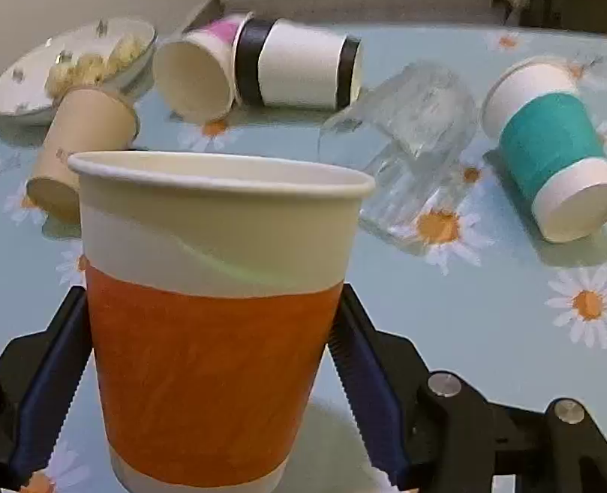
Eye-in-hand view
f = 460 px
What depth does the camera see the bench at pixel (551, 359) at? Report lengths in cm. Around 20.4 cm
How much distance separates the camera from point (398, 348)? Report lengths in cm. Around 9.5 cm
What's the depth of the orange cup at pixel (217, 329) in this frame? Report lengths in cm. Around 8.6 cm
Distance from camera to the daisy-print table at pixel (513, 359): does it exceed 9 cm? Yes
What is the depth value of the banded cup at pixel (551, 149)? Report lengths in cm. Around 22.2 cm
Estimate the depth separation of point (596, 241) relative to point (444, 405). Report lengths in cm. Around 16.5 cm
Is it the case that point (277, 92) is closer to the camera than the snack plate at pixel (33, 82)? Yes
